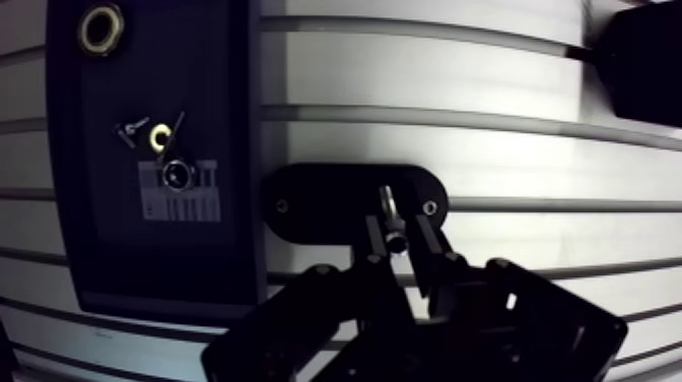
<question>Say the depth of the dark block located at x=213, y=80. Report lengths in mm. Answer in a sentence.</question>
<answer>From the viewpoint of this photo, the dark block located at x=213, y=80 is 201 mm away.</answer>
<question>Estimate the distance from the camera to the spot at pixel x=570, y=238. Report lengths in mm. Answer in a sentence.</question>
<answer>From where the picture was taken, the spot at pixel x=570, y=238 is about 229 mm away.</answer>
<question>In this picture, how far from the camera is the spot at pixel x=173, y=74? Report lengths in mm. Answer in a sentence.</question>
<answer>The camera sees the spot at pixel x=173, y=74 at a depth of 200 mm.</answer>
